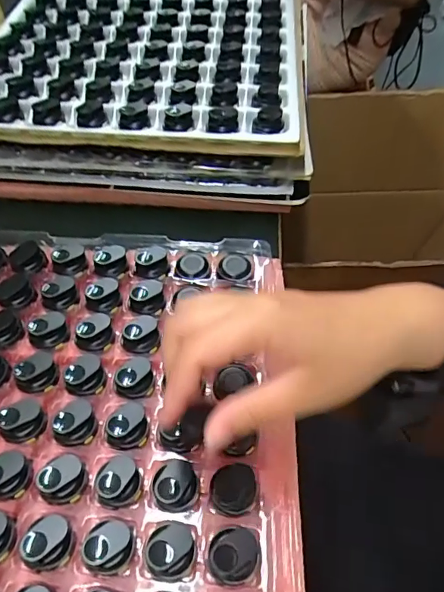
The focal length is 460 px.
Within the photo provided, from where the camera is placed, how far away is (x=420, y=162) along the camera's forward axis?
3.170 feet

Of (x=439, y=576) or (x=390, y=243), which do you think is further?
(x=390, y=243)

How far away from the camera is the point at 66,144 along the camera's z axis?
1.432 feet

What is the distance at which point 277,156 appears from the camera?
17.03 inches

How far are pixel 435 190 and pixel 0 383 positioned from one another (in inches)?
37.63

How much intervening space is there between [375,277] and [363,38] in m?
0.735

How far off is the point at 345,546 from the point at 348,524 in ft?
0.062

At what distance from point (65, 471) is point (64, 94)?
14.52 inches

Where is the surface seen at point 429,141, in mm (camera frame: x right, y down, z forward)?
(396, -293, 927)

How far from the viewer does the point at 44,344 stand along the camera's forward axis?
1.116ft

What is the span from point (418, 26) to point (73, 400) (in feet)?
3.724

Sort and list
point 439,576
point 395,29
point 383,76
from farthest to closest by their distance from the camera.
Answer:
point 383,76 → point 395,29 → point 439,576

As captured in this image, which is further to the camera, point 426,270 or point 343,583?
point 426,270

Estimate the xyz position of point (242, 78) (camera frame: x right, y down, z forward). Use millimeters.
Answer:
(21, -232, 509)

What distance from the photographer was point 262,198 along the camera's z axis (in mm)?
464

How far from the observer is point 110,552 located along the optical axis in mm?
245

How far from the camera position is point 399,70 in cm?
113.4

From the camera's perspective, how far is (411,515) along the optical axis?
399mm

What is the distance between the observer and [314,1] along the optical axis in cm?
107.4

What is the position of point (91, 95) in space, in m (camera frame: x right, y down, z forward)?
(-0.127, -0.193, 0.448)

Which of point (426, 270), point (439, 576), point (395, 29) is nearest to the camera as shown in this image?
point (439, 576)

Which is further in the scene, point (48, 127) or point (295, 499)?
point (48, 127)

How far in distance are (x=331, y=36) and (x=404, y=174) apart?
34.9 centimetres
